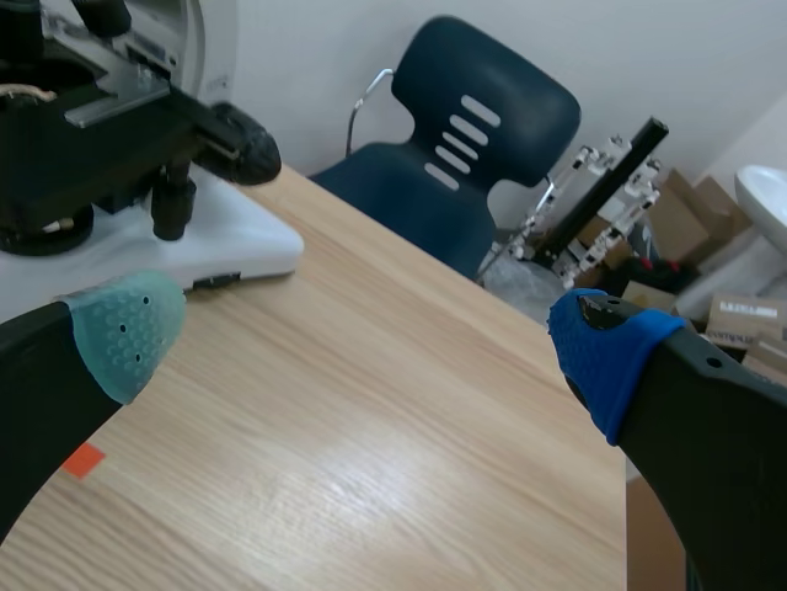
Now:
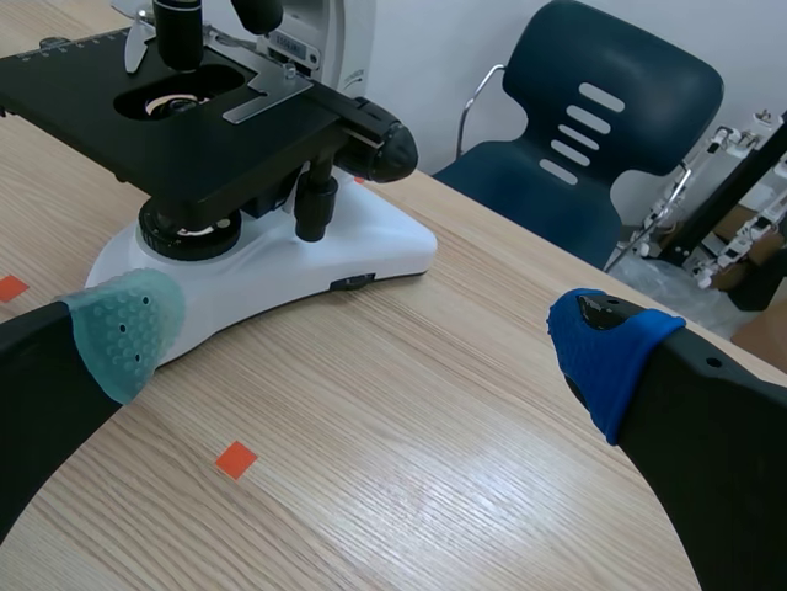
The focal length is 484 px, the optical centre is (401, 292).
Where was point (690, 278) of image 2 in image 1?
[557, 280]
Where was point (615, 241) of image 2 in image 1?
[490, 245]
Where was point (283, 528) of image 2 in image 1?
[130, 524]
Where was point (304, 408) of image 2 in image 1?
[159, 405]
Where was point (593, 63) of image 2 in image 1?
[473, 78]
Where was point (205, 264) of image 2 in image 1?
[54, 259]
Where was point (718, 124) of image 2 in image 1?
[581, 144]
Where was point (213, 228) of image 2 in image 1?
[59, 225]
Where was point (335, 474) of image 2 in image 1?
[188, 468]
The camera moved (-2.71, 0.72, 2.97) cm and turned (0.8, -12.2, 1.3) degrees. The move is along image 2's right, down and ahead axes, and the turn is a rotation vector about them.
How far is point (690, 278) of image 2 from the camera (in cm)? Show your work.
In image 1: (557, 280)
Lens distortion: small
With the camera's turn undone = (557, 280) rotated by (-0.8, 12.2, -1.3) degrees = (681, 281)
Parallax in x = 681 - 690 = -9 px, too small to triangulate
Depth by eye: about 171.7 cm
